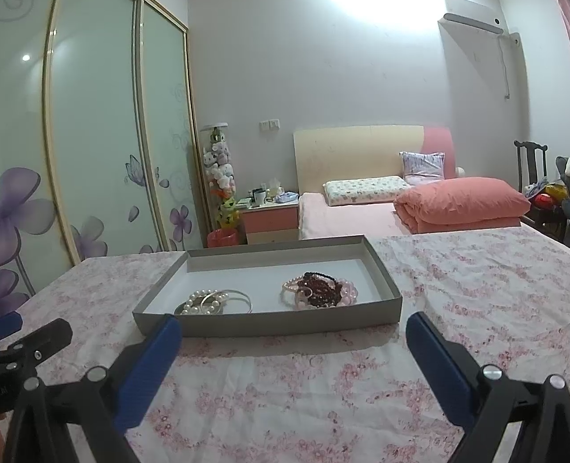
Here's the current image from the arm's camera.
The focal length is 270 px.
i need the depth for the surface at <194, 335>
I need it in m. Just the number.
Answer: 0.300
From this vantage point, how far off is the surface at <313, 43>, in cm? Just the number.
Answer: 203.2
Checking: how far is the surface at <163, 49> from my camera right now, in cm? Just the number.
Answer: 164.8
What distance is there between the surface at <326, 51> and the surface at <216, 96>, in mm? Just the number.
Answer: 1075
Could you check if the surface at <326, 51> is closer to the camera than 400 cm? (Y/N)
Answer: Y
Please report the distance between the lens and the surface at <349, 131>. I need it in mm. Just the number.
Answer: 2206
